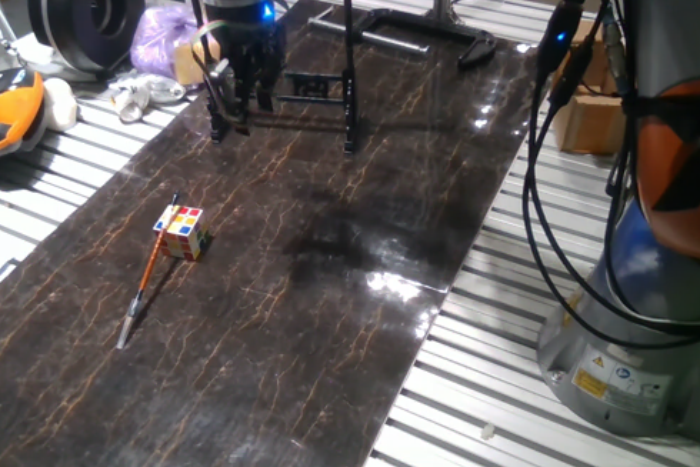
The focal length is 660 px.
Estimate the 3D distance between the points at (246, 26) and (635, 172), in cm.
42.2
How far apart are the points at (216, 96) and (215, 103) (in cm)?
1.8
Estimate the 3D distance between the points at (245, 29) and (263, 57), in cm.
7.0
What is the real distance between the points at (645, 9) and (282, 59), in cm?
45.9
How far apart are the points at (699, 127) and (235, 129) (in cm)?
51.4
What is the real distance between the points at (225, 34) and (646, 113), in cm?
43.9
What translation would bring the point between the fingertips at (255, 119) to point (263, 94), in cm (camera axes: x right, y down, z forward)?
1.0, -3.3, 1.1
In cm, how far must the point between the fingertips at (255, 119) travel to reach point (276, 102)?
3.7
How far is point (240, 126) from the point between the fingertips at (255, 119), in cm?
4.2
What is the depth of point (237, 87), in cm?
76.4
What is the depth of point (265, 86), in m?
0.835
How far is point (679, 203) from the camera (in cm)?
48.9
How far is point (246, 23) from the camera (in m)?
0.703
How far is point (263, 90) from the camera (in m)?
0.841
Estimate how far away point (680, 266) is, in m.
0.517
